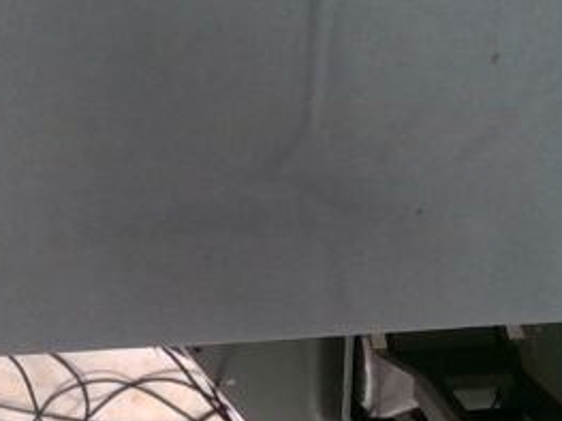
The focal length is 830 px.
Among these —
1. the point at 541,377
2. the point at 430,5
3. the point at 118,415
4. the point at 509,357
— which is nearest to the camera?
the point at 430,5

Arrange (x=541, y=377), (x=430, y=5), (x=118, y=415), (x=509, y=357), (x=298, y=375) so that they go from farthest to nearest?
(x=118, y=415) > (x=298, y=375) > (x=509, y=357) > (x=541, y=377) > (x=430, y=5)

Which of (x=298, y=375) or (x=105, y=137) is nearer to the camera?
(x=105, y=137)

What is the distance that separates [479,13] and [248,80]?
0.060 m

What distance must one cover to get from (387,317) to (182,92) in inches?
3.71

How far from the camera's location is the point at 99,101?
0.712 feet

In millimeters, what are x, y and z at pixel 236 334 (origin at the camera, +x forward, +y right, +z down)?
(253, -14, 38)

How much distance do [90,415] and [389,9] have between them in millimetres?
1205

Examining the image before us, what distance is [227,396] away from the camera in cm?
94.6

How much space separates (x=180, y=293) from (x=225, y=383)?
0.719m

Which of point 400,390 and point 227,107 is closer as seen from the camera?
point 227,107

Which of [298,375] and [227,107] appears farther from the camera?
[298,375]

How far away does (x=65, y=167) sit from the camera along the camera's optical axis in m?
0.223

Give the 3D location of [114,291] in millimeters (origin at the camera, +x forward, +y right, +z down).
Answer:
(242, -49, 24)

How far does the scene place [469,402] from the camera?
864 millimetres

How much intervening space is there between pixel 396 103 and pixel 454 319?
0.073 metres

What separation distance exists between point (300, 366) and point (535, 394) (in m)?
0.259

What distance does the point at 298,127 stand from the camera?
8.96 inches

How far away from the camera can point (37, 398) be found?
1.283m

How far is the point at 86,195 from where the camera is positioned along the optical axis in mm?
227

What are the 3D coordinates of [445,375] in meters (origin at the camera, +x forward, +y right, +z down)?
(0.838, 0.163, 0.165)

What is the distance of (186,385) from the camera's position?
4.278ft

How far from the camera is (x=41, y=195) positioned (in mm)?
225
